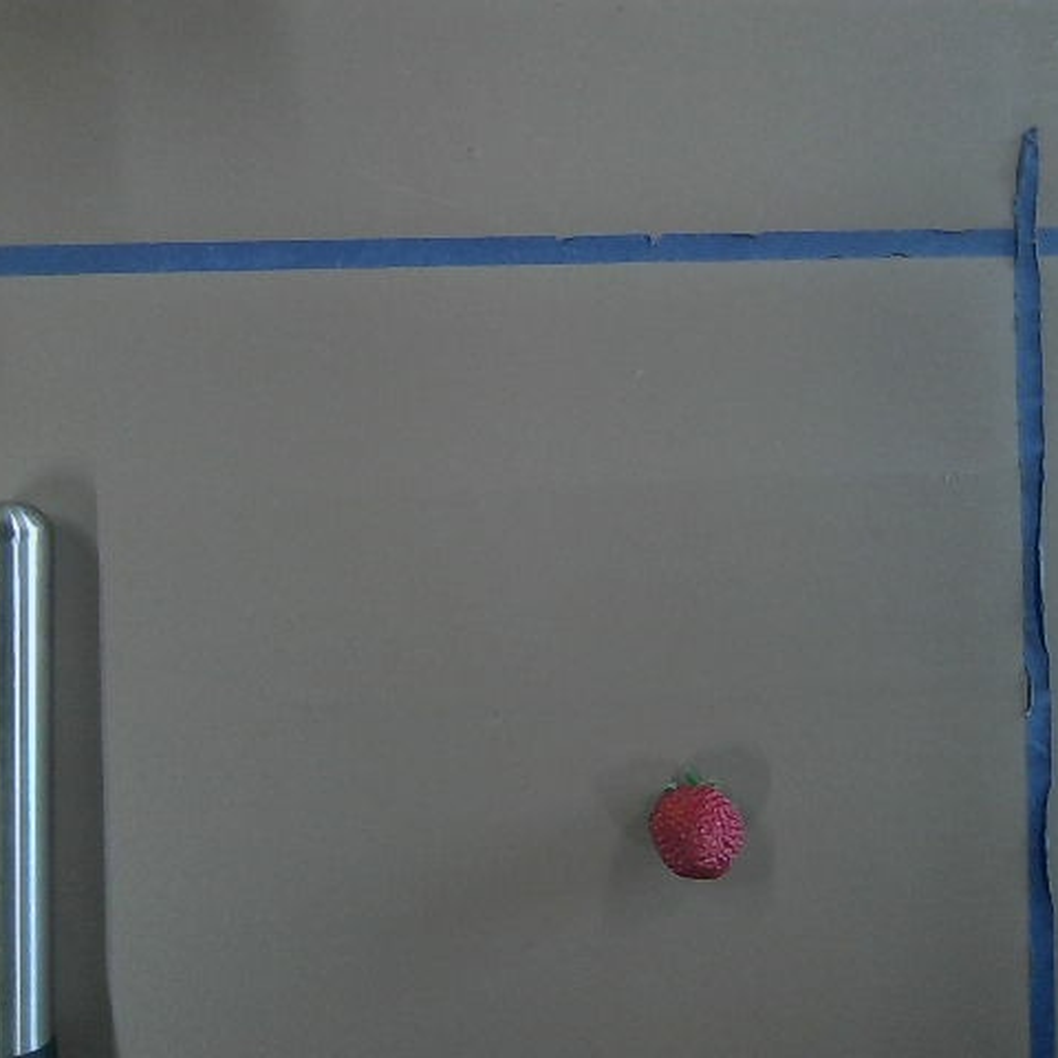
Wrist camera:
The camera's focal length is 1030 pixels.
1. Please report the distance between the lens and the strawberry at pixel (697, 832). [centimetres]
Around 33 centimetres.
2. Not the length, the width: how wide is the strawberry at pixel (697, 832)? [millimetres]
Roughly 32 millimetres.
